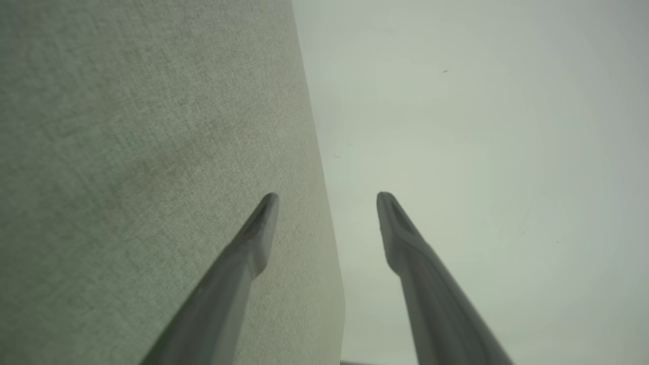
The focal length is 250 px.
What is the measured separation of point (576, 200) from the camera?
22.74 inches

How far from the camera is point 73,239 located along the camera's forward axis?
0.292ft

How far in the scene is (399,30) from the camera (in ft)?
1.521

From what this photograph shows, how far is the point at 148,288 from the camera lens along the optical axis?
0.118 m

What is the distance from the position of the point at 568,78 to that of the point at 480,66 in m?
0.177

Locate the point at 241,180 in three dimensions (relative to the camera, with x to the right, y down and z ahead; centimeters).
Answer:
(-6.2, -1.0, 18.1)

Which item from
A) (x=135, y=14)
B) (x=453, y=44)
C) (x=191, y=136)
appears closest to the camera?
(x=135, y=14)

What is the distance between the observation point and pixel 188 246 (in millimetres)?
139

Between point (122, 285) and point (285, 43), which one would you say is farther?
point (285, 43)

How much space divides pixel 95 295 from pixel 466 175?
0.690 metres

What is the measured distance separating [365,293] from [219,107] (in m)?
0.936

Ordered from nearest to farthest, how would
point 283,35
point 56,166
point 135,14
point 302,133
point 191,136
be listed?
1. point 56,166
2. point 135,14
3. point 191,136
4. point 283,35
5. point 302,133

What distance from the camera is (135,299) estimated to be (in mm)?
112

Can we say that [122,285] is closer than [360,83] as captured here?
Yes

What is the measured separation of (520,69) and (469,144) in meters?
0.171

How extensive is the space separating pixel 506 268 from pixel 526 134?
1.419 feet

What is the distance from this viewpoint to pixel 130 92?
105mm

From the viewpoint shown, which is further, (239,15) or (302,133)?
(302,133)

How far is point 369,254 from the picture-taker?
2.705 feet

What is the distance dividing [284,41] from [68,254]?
264 mm

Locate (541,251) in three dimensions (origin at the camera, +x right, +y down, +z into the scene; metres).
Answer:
(0.628, 0.168, 0.700)

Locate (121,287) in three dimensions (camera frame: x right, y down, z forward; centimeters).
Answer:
(-9.1, 4.1, 10.6)

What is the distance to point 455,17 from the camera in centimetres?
44.0
